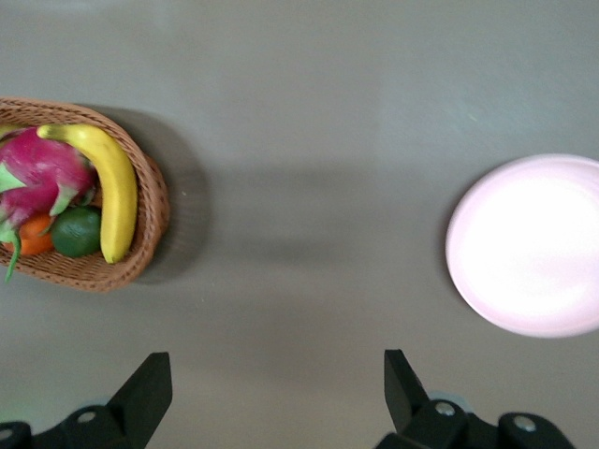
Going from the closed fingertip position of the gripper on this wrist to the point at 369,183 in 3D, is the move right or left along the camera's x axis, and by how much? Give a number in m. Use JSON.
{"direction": "right", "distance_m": 0.092}

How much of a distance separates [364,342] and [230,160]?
298 millimetres

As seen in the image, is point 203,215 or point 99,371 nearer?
point 203,215

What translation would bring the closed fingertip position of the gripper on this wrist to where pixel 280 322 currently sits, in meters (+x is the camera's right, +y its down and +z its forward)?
(-0.019, 0.074, 0.340)

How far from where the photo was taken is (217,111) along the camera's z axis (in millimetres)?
463

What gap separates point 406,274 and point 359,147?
6.54 inches

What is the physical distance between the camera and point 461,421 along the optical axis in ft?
0.323

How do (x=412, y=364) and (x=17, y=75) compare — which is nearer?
(x=412, y=364)

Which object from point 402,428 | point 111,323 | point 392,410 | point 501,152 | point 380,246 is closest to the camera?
point 402,428

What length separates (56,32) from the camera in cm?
49.4

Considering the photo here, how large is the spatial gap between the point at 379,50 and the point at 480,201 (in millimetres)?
203

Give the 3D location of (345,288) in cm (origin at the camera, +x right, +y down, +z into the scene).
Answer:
(5.7, 8.1, 47.1)

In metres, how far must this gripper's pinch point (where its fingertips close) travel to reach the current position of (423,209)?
0.315

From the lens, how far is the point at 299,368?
20.15 inches

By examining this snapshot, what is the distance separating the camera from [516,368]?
1.436 feet

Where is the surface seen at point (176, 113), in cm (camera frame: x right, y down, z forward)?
(-16.6, -14.9, 47.8)

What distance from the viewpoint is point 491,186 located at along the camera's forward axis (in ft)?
1.279

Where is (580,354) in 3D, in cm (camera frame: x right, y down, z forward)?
(32.4, 14.9, 41.6)

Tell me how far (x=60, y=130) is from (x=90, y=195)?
0.130m

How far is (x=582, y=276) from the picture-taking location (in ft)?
1.292

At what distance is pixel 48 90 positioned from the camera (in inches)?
20.37

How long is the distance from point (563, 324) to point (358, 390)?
26.2 centimetres

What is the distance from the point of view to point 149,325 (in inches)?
22.13

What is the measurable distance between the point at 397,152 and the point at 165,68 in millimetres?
316

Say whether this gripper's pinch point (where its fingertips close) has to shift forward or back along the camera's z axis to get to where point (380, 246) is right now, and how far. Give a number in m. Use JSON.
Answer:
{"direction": "forward", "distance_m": 0.284}

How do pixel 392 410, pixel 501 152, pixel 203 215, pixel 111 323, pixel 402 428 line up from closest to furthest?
pixel 402 428, pixel 392 410, pixel 501 152, pixel 203 215, pixel 111 323
